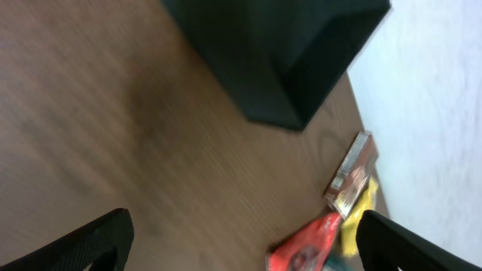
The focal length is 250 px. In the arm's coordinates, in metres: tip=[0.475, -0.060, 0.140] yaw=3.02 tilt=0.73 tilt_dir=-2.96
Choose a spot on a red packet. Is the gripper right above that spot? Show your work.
Red packet: at (300, 255)
Where the gripper would land: (127, 141)
Error right in the picture ≈ 0.215 m
Error up in the picture ≈ -0.212 m
Picture right, in the arm's axes = (cos(yaw), sin(yaw)) = (cos(3.02), sin(3.02)) = (-0.993, 0.121)
Picture up, in the arm's axes = (-sin(yaw), cos(yaw)) = (-0.121, -0.993)
Move = error right × picture right + error up × picture up = 0.215 × (-0.993, 0.121) + (-0.212) × (-0.121, -0.993) = (-0.188, 0.237) m
New position = tip + move = (0.475, -0.060) + (-0.188, 0.237) = (0.287, 0.177) m
Length of the move = √((-0.188)² + 0.237²) = 0.303 m
Lined up (within 0.02 m)? 0.303 ≥ 0.02, so no
